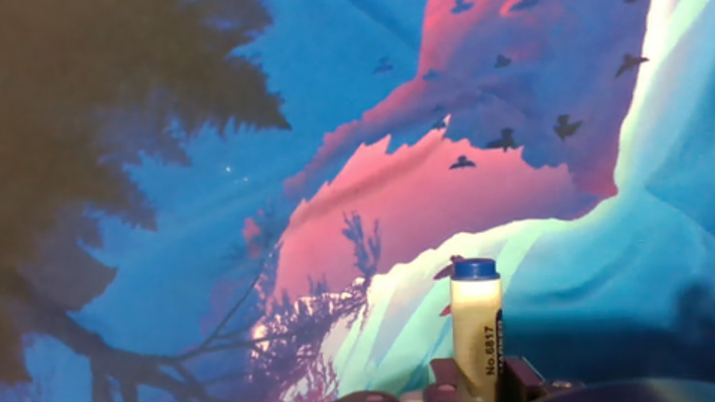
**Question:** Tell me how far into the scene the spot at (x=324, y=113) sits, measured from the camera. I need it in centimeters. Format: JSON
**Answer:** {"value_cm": 38.0}

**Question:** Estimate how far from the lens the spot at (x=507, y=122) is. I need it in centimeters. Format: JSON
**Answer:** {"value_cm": 38.1}

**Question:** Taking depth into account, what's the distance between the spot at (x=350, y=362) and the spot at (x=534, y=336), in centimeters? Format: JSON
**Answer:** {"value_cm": 10.4}

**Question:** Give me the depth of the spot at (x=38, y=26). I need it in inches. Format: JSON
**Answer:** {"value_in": 14.8}

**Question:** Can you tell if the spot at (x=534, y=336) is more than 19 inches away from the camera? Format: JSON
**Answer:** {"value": false}

